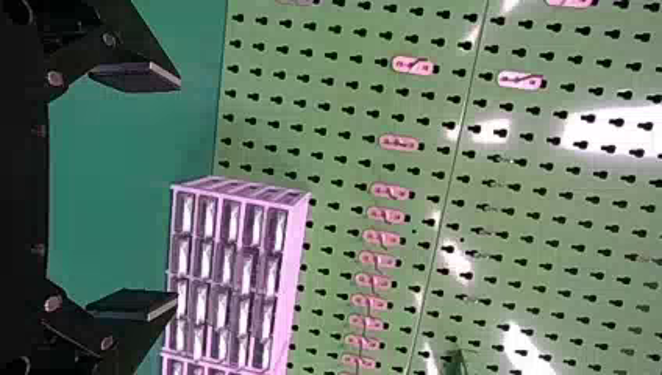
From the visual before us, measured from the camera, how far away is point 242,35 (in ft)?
2.220

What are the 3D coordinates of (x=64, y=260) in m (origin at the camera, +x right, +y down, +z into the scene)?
(-0.312, 0.083, 0.393)

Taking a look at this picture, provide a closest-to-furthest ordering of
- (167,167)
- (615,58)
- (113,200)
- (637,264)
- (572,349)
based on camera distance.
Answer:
(113,200) < (167,167) < (615,58) < (637,264) < (572,349)

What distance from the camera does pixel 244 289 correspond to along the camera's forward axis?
0.565 m

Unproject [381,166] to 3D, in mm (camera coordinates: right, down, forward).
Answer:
(105, -48, 687)

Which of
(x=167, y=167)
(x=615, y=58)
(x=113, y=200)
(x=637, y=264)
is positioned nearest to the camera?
(x=113, y=200)

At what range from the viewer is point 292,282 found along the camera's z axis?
684 mm

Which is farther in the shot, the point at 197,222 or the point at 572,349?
the point at 572,349

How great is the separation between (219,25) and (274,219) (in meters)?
0.397

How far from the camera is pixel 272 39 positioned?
0.671 metres

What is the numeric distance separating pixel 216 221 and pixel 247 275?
108 mm

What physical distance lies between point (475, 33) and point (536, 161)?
271 millimetres

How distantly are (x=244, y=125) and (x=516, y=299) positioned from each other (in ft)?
2.207

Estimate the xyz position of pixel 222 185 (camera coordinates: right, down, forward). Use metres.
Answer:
(-0.206, -0.009, 0.646)

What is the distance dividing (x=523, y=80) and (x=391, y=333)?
0.582 m

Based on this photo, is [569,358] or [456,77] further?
[569,358]

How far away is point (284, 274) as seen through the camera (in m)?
0.598

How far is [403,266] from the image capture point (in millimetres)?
714

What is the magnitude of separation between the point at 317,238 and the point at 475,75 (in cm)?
45.0

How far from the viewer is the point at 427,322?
0.729 meters

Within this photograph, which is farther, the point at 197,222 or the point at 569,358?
the point at 569,358

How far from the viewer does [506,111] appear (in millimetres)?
638

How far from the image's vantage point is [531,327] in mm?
702
